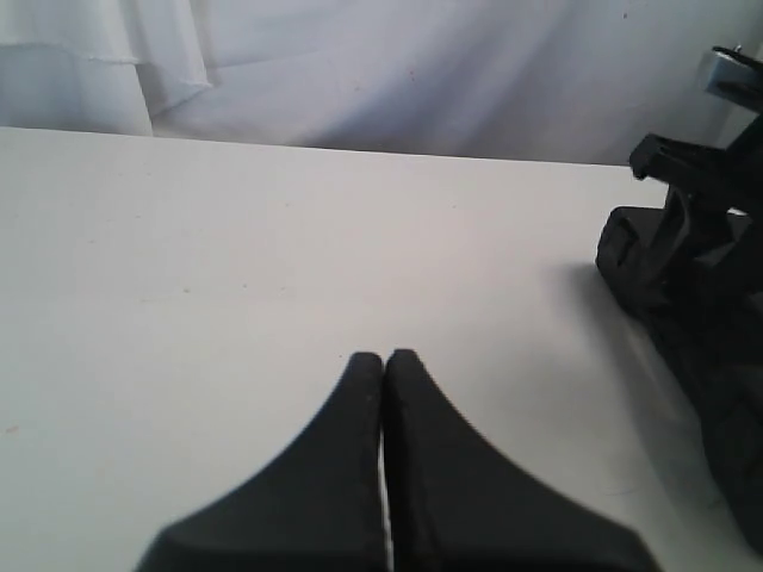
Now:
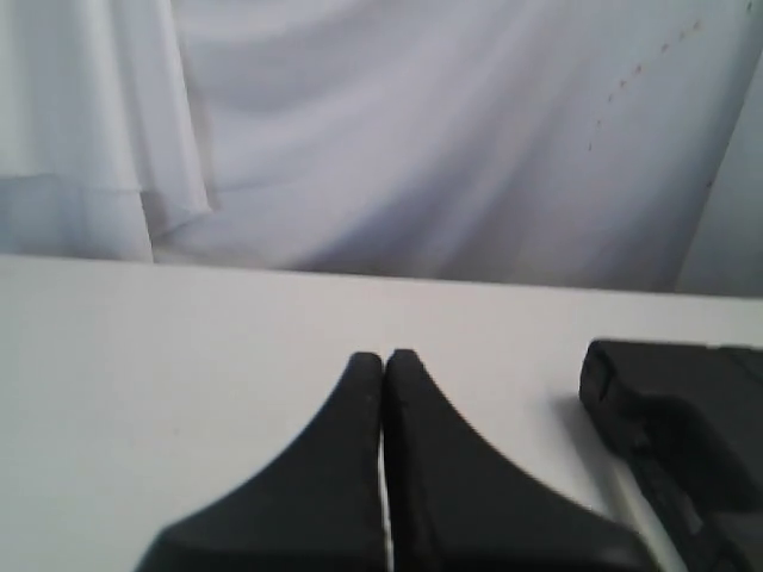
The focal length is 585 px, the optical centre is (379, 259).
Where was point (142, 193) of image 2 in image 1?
[137, 65]
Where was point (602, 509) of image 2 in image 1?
[615, 367]
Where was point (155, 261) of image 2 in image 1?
[155, 135]
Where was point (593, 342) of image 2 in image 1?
[614, 210]
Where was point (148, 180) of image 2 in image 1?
[143, 52]
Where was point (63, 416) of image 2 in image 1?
[73, 281]
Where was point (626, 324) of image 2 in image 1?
[647, 197]
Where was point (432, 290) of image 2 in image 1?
[445, 164]
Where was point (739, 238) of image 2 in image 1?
out of view
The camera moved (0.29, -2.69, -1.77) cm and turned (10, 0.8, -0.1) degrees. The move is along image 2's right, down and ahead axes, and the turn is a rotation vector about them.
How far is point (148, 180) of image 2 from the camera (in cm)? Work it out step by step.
In image 1: (143, 52)
Lens distortion: small
Without the rotation = (143, 52) rotated by (-10, -0.8, 0.1) degrees = (144, 160)
Parallax in y = 160 - 180 = -20 px
Pixels from centre = 160 - 259 = -99 px
Depth = (focal length * move down - pixels from centre * move ahead) / parallax = (585 * (-2.69) - (-99) * (-1.77)) / (-20) = (-1573.65 - 175.23) / (-20) = -1748.88 / (-20) = 87.4 cm
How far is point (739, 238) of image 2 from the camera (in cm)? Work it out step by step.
In image 1: out of view, so can't triangulate
Depth: about 87.4 cm
